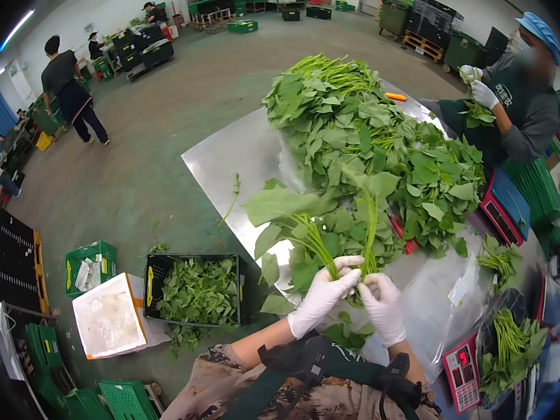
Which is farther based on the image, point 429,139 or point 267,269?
point 429,139

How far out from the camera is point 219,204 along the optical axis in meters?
0.623

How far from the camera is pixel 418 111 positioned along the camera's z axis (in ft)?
2.595

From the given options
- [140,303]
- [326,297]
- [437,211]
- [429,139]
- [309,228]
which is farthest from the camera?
[140,303]

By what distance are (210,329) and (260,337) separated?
1000 millimetres

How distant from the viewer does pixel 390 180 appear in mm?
330

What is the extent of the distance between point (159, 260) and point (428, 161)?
1.393m

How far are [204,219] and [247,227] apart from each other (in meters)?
1.000

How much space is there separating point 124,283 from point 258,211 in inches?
41.31

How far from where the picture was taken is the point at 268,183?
0.649m

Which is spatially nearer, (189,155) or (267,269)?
(267,269)

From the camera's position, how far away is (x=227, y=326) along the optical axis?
2.878ft

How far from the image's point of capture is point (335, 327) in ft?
1.474

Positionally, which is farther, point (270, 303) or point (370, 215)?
point (270, 303)

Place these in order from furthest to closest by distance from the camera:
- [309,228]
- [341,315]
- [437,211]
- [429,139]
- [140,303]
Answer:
[140,303] > [429,139] > [341,315] > [437,211] > [309,228]

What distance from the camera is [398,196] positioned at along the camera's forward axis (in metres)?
0.545

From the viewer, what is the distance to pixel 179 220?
1.467 m

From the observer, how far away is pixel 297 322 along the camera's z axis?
30.0 centimetres

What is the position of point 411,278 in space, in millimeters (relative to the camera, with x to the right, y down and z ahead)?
(361, 190, 490)

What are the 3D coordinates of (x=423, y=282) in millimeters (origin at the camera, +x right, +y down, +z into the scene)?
(401, 204, 480)

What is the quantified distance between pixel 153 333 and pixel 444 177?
1.424 meters

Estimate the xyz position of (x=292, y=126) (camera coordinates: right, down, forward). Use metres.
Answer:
(0.032, -0.217, 0.526)

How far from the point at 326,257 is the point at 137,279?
1.143m
